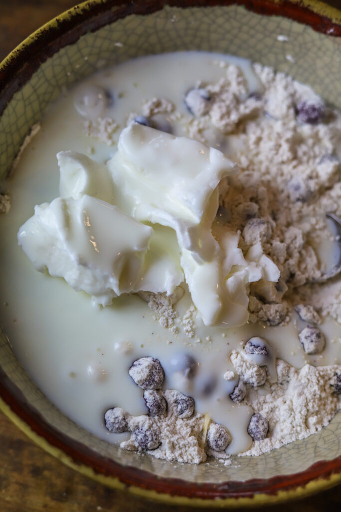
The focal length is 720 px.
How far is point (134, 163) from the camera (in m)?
0.251
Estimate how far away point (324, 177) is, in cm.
27.2
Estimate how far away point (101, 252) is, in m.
0.240
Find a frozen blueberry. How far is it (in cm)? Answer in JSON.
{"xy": [147, 373], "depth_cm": 24.6}
